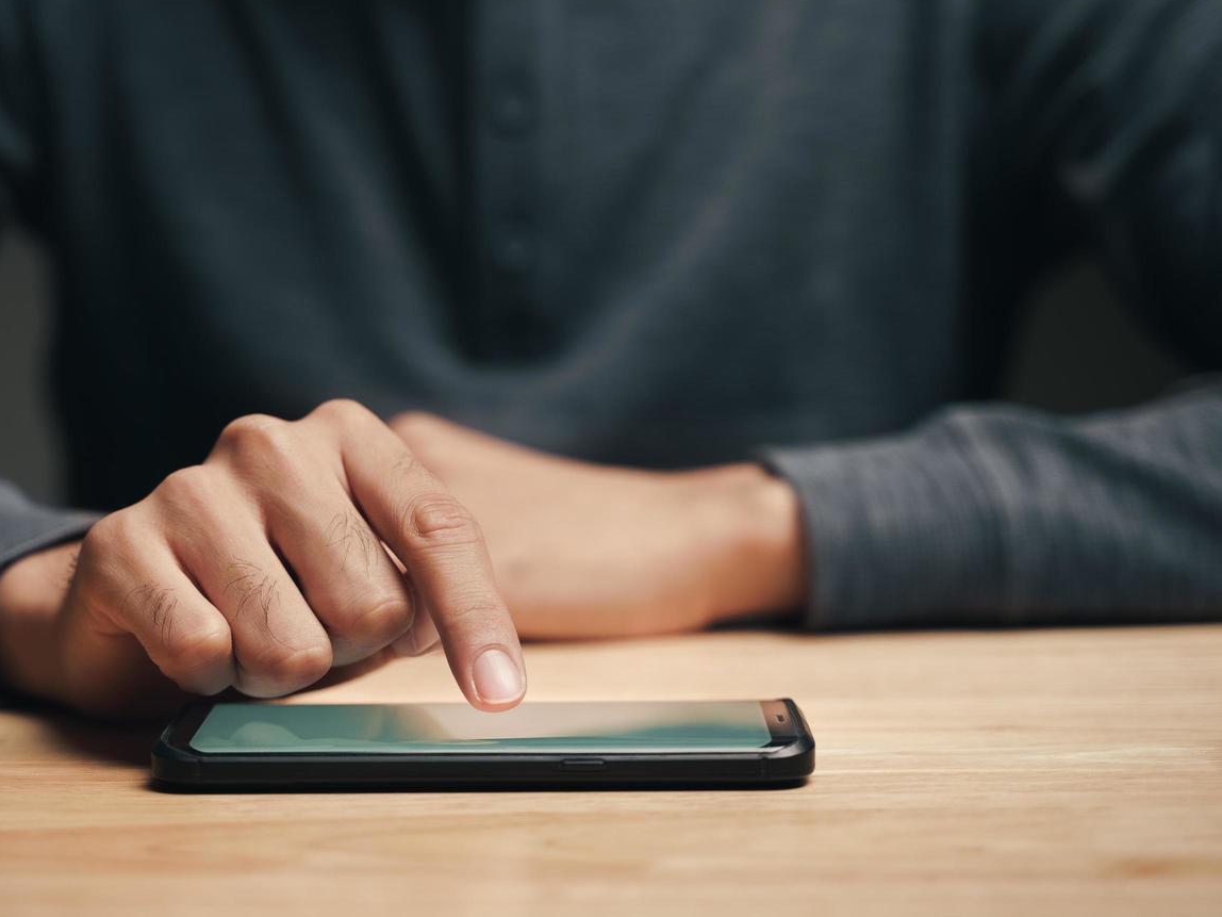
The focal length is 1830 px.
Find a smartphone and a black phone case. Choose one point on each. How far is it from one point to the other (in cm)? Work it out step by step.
Smartphone: at (480, 747), depth ≈ 43.1 cm
Black phone case: at (476, 766), depth ≈ 42.5 cm
Difference across the image ≈ 0.3 cm
Depth difference = 43.1 − 42.5 = 0.6 cm
Straight-line distance = √(difference across the image² + depth difference²) = √(0.3² + 0.6²) = 0.7 cm
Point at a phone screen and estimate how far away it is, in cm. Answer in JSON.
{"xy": [480, 727], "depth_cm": 45.0}
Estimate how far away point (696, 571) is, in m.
0.57
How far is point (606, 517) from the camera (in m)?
0.59
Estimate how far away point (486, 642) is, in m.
0.44
